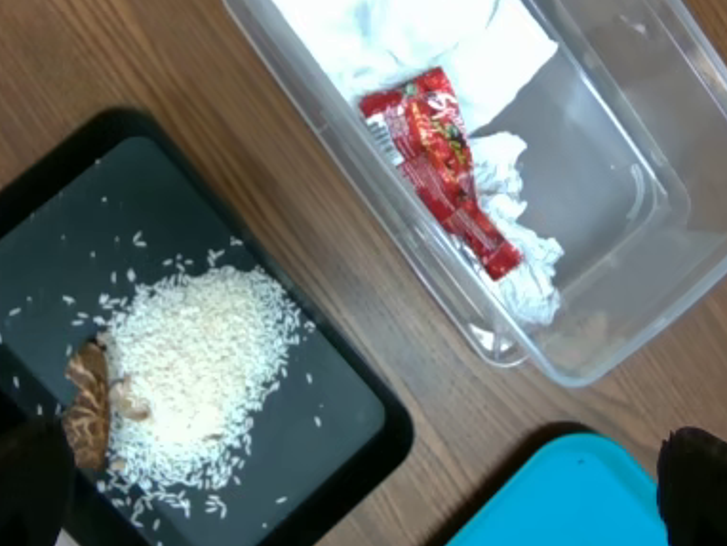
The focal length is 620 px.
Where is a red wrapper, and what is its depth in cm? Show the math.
Location: (412, 115)
Edges: (401, 86), (472, 251)
Size in the image = sqrt((472 - 401)^2 + (251 - 86)^2) = 180 px
Real size: about 10.9 cm
Depth = focal length * real size / size in the image = 620 * 10.9 / 180 = 37.5 cm
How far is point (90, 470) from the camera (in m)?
0.374
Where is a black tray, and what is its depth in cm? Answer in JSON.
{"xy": [115, 185], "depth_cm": 38.3}
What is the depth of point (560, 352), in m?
0.372
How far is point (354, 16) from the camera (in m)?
0.396
